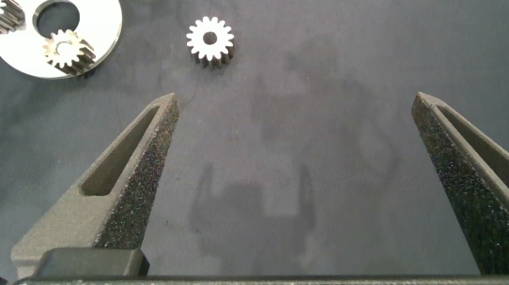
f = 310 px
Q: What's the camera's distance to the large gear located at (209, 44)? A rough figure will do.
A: 0.35 metres
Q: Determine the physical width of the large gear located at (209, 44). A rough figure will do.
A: 0.05 metres
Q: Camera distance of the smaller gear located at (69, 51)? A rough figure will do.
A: 0.31 metres
